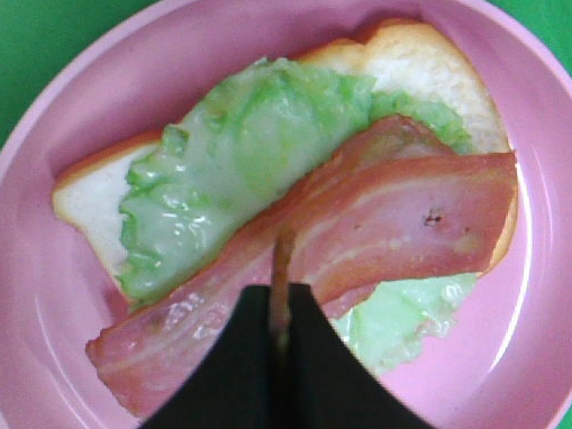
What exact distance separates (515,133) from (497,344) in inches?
3.29

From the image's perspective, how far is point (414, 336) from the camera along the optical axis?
19.5cm

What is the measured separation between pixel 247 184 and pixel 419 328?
80 millimetres

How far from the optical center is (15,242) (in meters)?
0.167

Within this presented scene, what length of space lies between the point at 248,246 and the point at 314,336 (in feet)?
0.243

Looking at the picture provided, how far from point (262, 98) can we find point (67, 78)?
2.08 inches

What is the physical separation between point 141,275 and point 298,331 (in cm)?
8.6

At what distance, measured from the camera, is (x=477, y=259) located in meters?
0.181

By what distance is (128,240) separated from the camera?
16.6cm

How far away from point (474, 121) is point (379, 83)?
3.5 cm

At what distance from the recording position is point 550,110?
0.183 metres

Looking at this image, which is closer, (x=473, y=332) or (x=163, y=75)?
(x=163, y=75)

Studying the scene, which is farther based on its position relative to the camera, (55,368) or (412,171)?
(55,368)

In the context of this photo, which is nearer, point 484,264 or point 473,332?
point 484,264

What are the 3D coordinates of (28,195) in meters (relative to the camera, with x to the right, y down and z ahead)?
(-0.076, -0.006, 0.163)

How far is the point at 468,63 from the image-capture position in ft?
0.563

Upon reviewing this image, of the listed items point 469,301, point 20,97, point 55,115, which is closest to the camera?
point 55,115

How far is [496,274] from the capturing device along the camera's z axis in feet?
0.703

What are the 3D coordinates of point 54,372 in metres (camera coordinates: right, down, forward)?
(-0.077, 0.052, 0.187)

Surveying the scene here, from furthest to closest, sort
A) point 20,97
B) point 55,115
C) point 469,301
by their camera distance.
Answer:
1. point 469,301
2. point 20,97
3. point 55,115

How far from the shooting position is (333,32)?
0.550ft

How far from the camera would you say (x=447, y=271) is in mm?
180

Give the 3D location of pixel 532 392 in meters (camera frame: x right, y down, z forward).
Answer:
(0.091, 0.066, 0.215)
